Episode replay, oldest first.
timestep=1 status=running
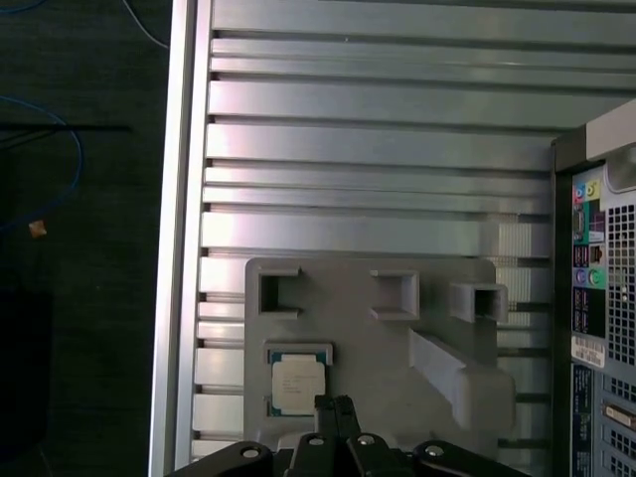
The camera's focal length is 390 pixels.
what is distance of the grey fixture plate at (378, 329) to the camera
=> 337 mm
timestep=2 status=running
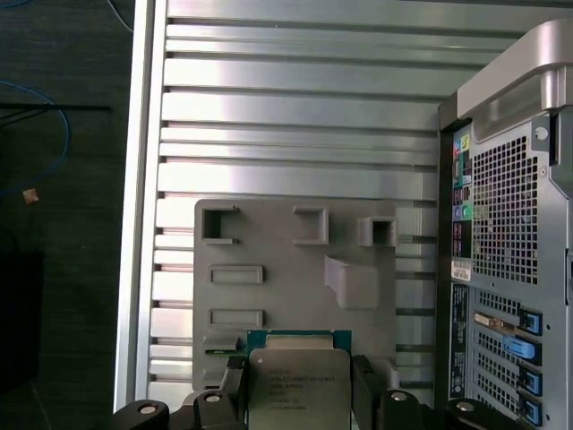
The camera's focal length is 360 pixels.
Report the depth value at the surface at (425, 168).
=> 396 mm
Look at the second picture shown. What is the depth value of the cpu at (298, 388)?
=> 142 mm
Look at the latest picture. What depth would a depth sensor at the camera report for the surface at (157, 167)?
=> 392 mm
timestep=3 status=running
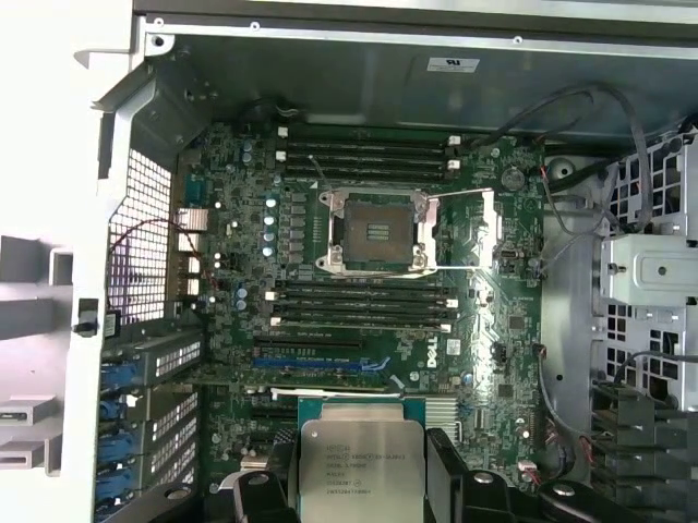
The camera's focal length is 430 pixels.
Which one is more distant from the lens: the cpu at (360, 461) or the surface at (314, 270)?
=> The surface at (314, 270)
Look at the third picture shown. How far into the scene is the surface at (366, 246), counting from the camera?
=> 367 mm
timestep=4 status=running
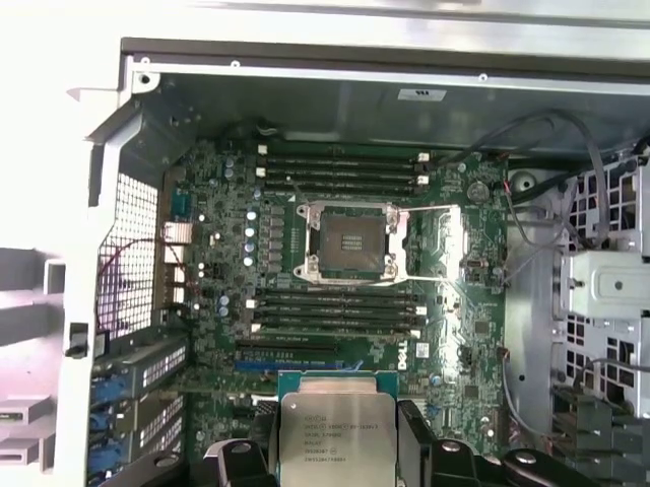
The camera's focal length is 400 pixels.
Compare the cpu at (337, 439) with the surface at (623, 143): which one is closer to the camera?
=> The cpu at (337, 439)
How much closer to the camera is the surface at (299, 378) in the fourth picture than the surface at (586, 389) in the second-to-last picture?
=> 238 mm
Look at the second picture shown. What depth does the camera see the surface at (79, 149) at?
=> 1229 mm
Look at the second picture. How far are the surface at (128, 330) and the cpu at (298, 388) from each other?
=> 304 mm
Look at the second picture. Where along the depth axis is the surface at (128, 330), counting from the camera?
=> 383 mm
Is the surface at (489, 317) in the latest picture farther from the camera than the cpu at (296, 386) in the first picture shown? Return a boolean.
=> True
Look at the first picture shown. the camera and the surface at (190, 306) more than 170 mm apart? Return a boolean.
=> True
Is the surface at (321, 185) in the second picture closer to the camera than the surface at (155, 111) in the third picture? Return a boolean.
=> False
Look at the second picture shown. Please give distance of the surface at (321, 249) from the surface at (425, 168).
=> 148 mm
